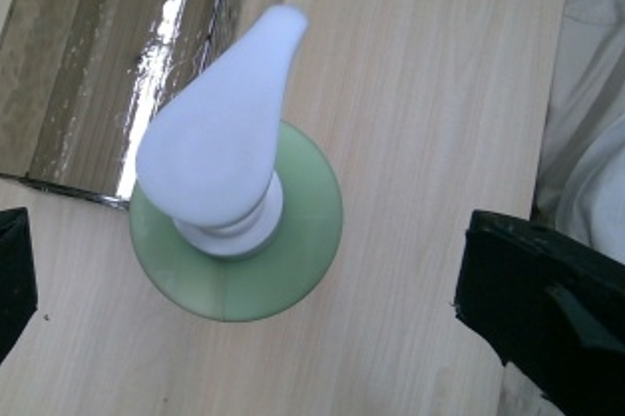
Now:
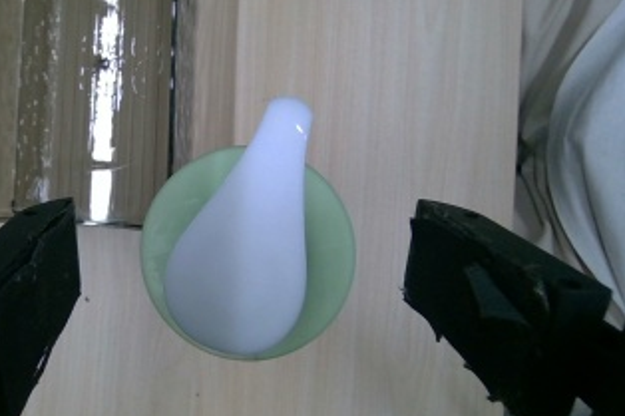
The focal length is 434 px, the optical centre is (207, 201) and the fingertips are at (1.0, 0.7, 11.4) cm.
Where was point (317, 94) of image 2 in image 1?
[338, 123]
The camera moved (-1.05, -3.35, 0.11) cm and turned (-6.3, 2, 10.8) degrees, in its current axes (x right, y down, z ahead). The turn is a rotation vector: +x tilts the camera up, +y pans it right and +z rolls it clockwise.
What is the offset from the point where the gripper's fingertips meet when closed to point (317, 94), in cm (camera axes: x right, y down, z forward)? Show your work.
Same point in image 1: (338, 123)
Lens distortion: small
With the camera's turn undone = (338, 123) rotated by (6.3, -2, -10.8) degrees = (304, 51)
Parallax in y = 51 - 94 = -43 px
Pixels from centre = 51 - 201 = -150 px
Depth = (focal length × move down - pixels from centre × move ahead) / parallax = (434 × (-3.35) - (-150) × 0.11) / (-43) = (-1453.9 - (-16.5)) / (-43) = -1437.4 / (-43) = 33.4 cm
Right of the camera = (x - centre x) × depth / focal length = (317 - 207) × 33.4 / 434 = 8.5 cm
Down from the camera = (y - centre y) × depth / focal length = (94 - 201) × 33.4 / 434 = -8.2 cm
Offset = (right, down, depth) - fingertips = (8.5, -8.2, 33.4) - (1.0, 0.7, 11.4) = (7.5, -8.9, 22.0) cm
Between the fingers? no
